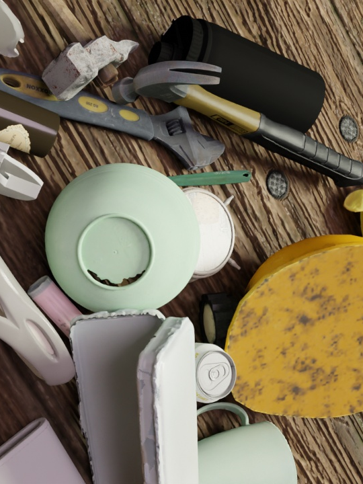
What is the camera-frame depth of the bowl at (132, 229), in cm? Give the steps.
Opposite edges: (45, 238), (200, 238)
Real size parallel to the image plane ≈ 14.1 cm
Size in pixels = 200 - 45 = 155 px
Focal length ≈ 620 px
Distance from the camera = focal length × real size / size in pixels = 620 × 14.1 / 155 = 56.4 cm
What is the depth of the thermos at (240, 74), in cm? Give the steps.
Opposite edges: (162, 34), (321, 109)
Real size parallel to the image plane ≈ 19.4 cm
Size in pixels = √((321 - 162)² + (109 - 34)²) = 176 px
Distance from the camera = focal length × real size / size in pixels = 620 × 19.4 / 176 = 68.3 cm
